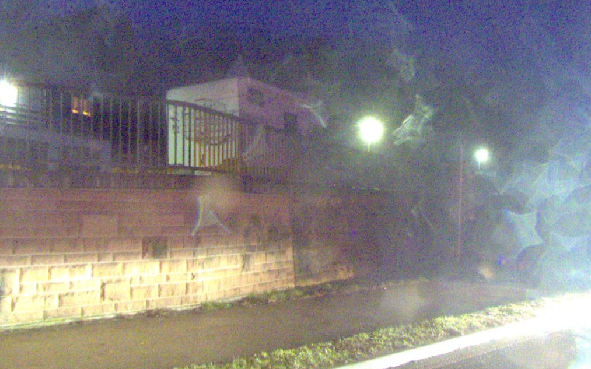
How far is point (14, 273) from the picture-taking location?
615cm

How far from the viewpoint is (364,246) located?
548 inches

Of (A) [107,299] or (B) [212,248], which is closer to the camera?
(A) [107,299]

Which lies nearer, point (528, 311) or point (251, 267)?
point (528, 311)

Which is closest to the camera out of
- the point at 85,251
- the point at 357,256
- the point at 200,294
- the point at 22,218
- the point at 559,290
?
the point at 22,218

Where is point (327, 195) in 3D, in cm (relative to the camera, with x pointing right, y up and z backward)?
(64, -23, -1227)

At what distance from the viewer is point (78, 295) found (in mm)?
6657

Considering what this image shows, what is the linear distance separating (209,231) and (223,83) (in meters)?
6.41

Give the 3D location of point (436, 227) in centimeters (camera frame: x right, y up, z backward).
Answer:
(477, -141, -2035)

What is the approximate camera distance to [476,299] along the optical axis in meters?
9.21

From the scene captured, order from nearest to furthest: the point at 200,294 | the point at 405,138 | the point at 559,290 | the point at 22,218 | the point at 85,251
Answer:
1. the point at 22,218
2. the point at 85,251
3. the point at 200,294
4. the point at 559,290
5. the point at 405,138

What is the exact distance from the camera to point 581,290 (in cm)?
1039

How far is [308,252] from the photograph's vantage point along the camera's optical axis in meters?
11.1

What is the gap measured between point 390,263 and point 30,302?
35.2 ft

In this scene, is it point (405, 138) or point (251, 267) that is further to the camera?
point (405, 138)

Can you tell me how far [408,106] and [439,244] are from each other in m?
50.1

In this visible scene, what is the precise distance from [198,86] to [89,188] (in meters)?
7.69

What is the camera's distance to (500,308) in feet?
27.1

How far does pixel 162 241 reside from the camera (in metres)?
7.45

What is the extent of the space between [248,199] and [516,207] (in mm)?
32838

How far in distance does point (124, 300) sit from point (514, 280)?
26.7 feet

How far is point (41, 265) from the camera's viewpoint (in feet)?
21.0

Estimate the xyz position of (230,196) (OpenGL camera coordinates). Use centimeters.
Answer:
(-100, -18, -880)
